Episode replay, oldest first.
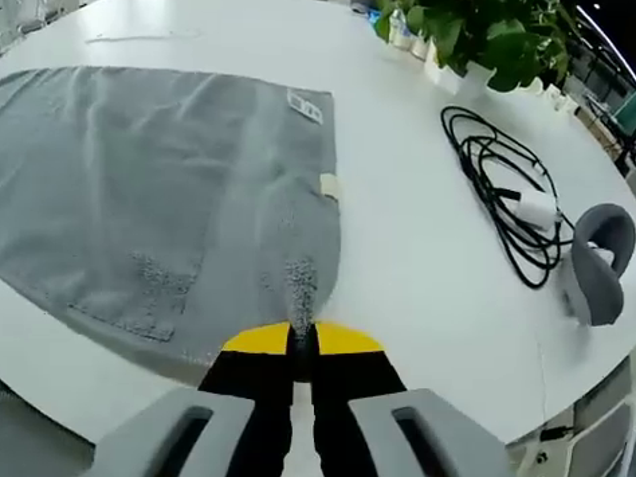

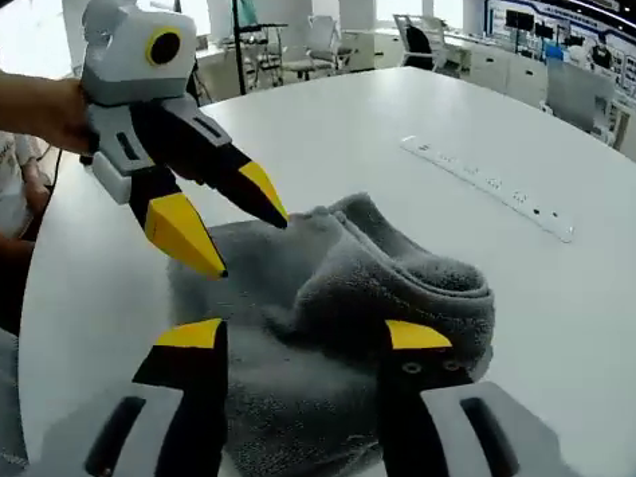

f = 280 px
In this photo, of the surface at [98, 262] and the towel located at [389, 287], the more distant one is the surface at [98, 262].
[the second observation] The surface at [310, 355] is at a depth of 16.9 centimetres.
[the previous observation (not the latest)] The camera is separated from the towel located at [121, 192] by 19.1 centimetres.
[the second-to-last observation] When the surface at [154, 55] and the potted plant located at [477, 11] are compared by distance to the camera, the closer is the potted plant located at [477, 11].
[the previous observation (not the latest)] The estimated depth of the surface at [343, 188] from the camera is 25.2 centimetres.
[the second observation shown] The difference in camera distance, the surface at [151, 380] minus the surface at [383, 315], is -8.3 centimetres.
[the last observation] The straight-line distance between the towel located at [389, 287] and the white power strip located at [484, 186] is 27.4 centimetres.
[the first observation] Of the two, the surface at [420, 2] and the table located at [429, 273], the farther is the surface at [420, 2].
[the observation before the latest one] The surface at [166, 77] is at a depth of 29.3 centimetres.
